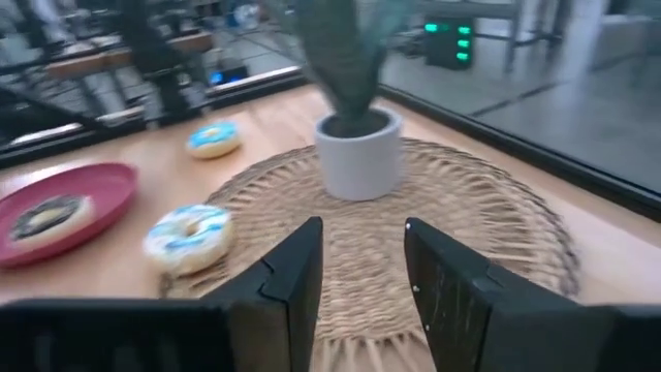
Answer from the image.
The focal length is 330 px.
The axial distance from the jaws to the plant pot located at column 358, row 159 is 0.234 m.
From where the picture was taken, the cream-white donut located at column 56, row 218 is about 0.377 m away.
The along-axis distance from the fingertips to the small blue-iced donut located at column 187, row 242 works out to 0.171 m.
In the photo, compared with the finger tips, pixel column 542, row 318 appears lower.
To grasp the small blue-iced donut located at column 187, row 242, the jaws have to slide left.
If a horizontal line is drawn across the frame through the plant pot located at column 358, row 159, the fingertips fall below it.
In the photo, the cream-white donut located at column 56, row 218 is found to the left of the gripper.
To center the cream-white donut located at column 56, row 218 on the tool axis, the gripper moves 0.325 m to the left and 0.114 m down.
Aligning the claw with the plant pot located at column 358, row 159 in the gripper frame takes 0.019 m to the right and 0.041 m down.
